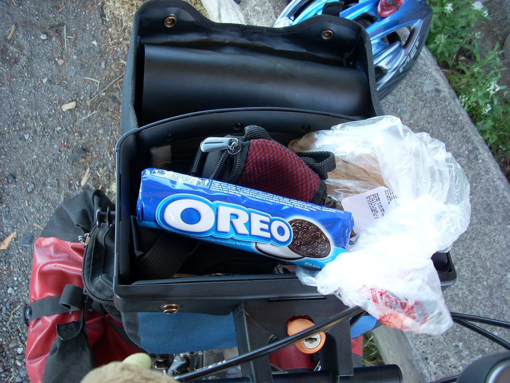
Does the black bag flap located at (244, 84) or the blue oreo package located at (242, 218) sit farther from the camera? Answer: the black bag flap
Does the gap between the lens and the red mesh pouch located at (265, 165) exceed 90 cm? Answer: no
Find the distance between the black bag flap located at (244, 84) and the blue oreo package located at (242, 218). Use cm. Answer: ~14.9 cm
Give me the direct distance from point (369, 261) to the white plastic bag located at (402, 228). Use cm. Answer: ~4.2 cm
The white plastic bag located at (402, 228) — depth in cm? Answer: ~39.8 cm
